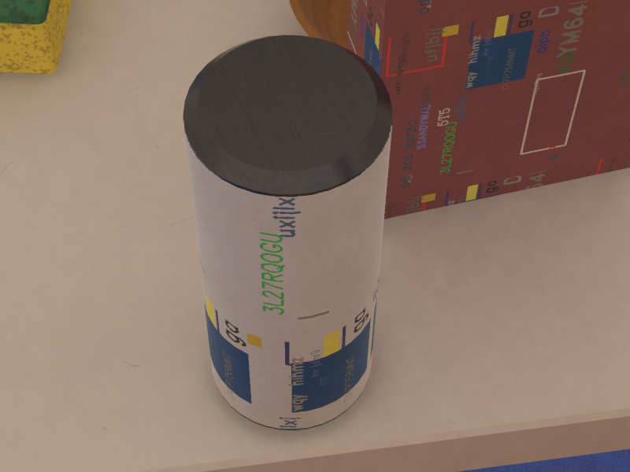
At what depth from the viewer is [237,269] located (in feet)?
1.148

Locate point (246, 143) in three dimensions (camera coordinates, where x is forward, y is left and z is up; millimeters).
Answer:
(320, 17, 23)

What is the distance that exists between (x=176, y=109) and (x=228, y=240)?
17.1 centimetres

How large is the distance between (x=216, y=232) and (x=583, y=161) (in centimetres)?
18.2

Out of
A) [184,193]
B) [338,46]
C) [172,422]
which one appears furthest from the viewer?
[184,193]

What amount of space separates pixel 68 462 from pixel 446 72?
0.566 feet

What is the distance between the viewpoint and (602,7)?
40.8 centimetres

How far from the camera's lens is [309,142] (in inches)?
12.63

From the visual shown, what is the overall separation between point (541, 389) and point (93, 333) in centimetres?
15.2

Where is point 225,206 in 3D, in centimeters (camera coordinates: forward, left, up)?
(32.9, 2.2, 0.7)

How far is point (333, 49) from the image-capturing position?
33.9cm

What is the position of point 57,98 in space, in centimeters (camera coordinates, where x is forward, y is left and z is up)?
(50.5, 9.9, 5.3)

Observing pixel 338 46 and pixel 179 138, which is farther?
pixel 179 138

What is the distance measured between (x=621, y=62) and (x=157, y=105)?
0.177m

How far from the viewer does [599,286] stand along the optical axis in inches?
17.99

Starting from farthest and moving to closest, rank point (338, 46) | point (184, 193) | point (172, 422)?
point (184, 193) → point (172, 422) → point (338, 46)

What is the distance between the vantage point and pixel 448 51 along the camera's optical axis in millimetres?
406

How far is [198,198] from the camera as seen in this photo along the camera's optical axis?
0.342 m

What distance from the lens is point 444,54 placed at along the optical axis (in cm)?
40.7

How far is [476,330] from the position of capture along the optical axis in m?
0.446

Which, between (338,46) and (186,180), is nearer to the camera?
(338,46)

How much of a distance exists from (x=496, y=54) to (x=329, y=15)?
0.407ft

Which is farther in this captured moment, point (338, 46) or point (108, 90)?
point (108, 90)
